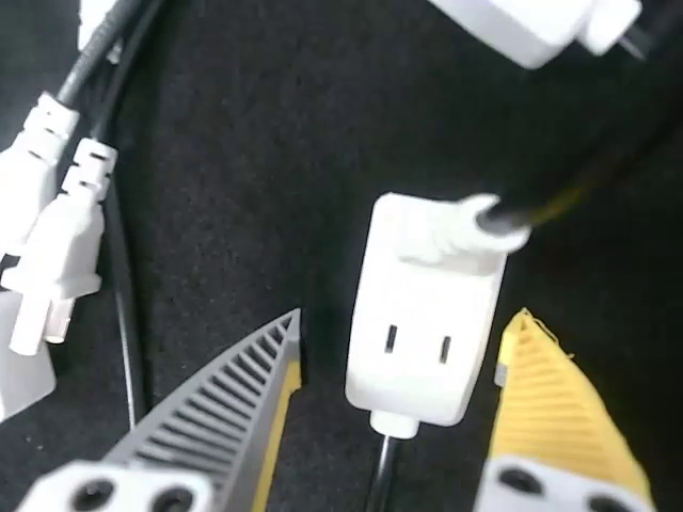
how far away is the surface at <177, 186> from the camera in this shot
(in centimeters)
13.0

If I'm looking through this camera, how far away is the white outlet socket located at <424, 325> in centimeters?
11.3

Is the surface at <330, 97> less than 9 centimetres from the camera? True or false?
false

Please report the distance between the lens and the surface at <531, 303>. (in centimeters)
12.4

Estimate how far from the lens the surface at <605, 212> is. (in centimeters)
12.1

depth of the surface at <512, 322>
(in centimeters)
12.3

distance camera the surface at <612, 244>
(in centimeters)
12.2

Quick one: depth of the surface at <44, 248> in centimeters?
11.6

